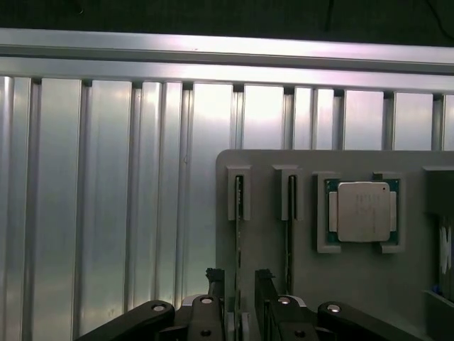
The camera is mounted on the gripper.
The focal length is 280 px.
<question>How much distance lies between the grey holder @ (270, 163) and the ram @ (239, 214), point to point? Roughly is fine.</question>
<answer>5 cm</answer>
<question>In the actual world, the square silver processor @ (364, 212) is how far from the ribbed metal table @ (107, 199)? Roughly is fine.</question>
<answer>19 cm</answer>
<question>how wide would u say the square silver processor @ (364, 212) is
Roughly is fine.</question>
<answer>4 cm</answer>
